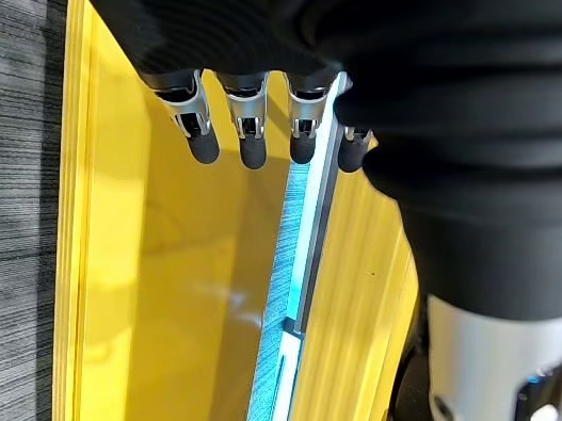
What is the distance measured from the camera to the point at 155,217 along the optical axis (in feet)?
1.303

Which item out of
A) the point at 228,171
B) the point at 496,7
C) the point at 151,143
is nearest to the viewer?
the point at 496,7

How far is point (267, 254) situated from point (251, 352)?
0.205m

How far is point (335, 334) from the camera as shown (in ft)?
0.508

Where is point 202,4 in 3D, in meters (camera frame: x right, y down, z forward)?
(-0.016, -0.041, 0.070)

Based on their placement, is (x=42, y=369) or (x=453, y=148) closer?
(x=453, y=148)

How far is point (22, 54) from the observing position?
0.407 m

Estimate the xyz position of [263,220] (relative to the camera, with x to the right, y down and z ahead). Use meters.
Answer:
(-0.032, 0.018, 0.611)

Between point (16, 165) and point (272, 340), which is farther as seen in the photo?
point (272, 340)

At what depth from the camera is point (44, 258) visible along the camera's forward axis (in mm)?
451

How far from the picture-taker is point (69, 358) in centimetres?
33.4

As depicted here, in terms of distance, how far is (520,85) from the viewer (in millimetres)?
45

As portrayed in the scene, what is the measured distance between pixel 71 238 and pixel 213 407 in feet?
1.366

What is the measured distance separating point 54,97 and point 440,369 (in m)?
0.528

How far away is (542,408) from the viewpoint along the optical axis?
63mm

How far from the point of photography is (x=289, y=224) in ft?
2.769

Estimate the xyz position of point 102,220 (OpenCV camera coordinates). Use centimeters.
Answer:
(-18.5, 1.0, 34.3)

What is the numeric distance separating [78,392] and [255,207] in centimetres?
35.6

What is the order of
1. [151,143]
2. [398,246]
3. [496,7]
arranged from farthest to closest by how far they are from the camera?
[151,143]
[398,246]
[496,7]

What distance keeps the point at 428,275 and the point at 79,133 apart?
1.121ft

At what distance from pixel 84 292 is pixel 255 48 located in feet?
1.131

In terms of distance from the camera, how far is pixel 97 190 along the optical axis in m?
0.334

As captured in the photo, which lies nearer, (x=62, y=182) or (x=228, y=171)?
(x=62, y=182)
